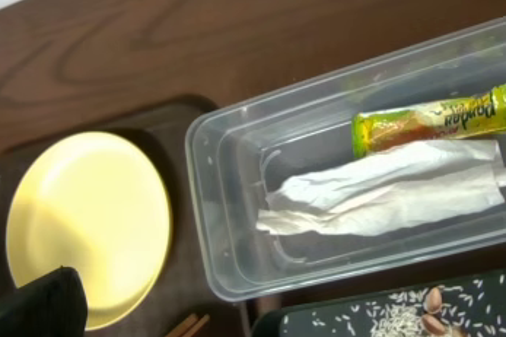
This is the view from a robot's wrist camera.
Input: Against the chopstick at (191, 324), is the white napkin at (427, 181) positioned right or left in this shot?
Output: right
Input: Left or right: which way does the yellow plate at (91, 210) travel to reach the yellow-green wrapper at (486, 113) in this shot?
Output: right
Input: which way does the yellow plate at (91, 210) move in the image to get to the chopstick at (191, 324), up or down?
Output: down
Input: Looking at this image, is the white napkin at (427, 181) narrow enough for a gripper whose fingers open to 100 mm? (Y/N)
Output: Y
